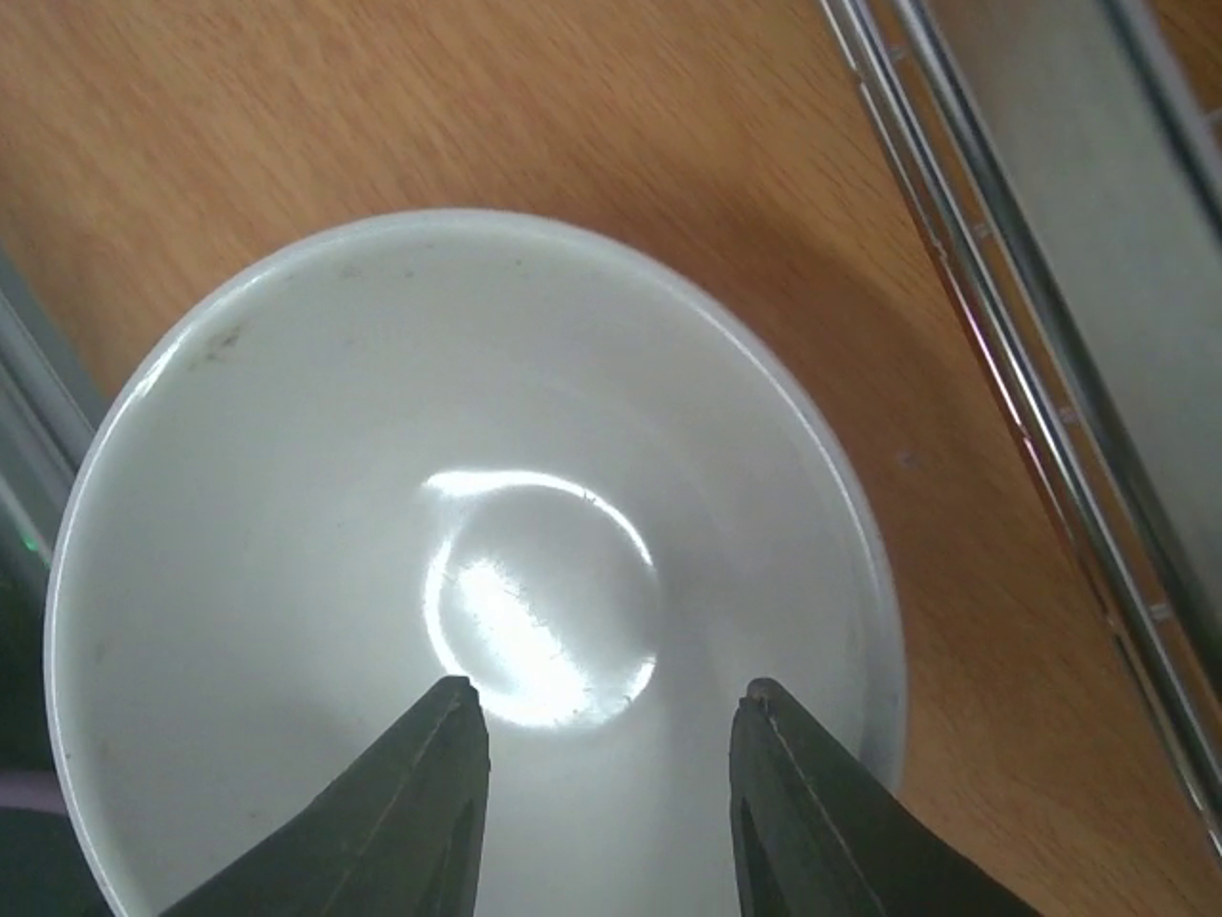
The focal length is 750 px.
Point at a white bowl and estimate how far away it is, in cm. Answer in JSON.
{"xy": [447, 440], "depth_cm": 14.1}
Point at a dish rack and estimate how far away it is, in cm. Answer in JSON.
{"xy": [1041, 125], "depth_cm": 12.9}
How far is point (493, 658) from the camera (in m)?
0.148
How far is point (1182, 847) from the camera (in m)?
0.125
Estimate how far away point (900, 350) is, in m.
0.136
